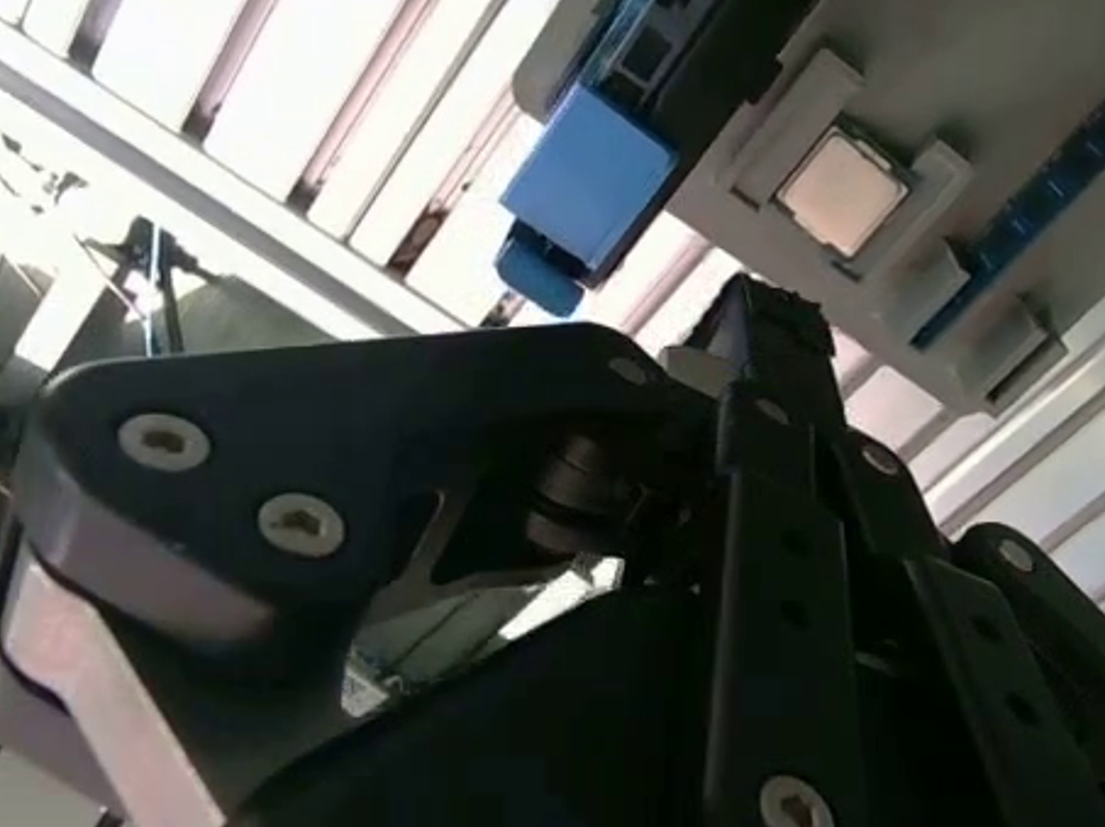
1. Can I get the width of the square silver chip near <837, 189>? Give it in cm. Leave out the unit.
3.2
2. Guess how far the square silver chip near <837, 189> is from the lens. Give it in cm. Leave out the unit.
31.4
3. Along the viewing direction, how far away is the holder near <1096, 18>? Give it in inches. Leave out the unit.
11.5
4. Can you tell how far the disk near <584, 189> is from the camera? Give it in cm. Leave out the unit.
16.8
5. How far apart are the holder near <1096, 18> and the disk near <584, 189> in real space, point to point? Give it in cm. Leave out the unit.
20.2
